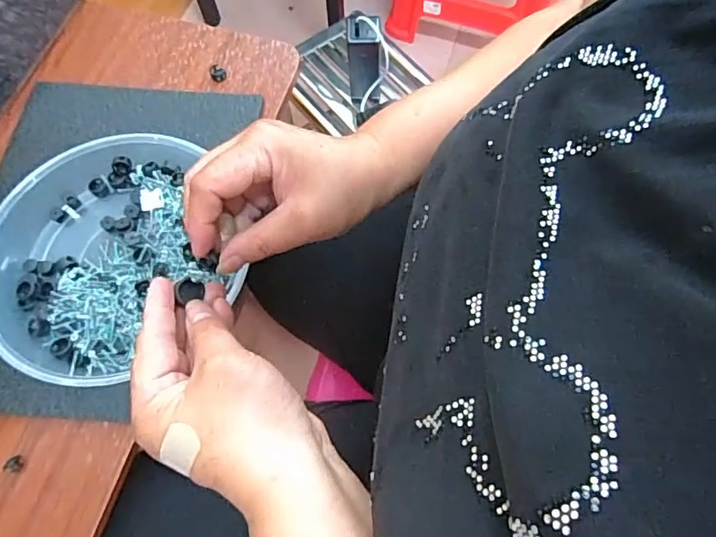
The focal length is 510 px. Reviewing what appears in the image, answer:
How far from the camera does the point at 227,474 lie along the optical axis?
0.240 meters

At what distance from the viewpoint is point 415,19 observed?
1.233 metres

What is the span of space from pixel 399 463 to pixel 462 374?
4.5cm

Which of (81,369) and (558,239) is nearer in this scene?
(558,239)

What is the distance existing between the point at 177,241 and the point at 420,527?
366mm

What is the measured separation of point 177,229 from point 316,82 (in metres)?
0.501

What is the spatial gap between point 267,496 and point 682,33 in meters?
0.259

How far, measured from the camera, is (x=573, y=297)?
0.172 meters

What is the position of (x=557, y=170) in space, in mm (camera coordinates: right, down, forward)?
(81, -40, 200)

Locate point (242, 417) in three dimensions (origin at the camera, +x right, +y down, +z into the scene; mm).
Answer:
(-52, 67, 242)

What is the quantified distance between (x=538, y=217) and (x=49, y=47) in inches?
25.46

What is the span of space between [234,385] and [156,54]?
489 mm

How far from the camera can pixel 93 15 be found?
2.039ft

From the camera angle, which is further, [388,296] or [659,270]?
[388,296]

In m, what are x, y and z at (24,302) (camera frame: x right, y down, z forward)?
(-0.294, 0.028, 0.475)

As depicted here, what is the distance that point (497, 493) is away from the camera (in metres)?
0.160

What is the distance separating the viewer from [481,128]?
24.2 centimetres

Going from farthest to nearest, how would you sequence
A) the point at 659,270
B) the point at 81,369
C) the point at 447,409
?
the point at 81,369 → the point at 447,409 → the point at 659,270

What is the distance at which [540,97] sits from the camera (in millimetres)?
216

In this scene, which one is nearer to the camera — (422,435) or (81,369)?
(422,435)

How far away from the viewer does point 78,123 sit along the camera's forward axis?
0.558 meters

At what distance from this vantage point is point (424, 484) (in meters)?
0.188

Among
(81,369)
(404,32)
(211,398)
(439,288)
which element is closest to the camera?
(439,288)
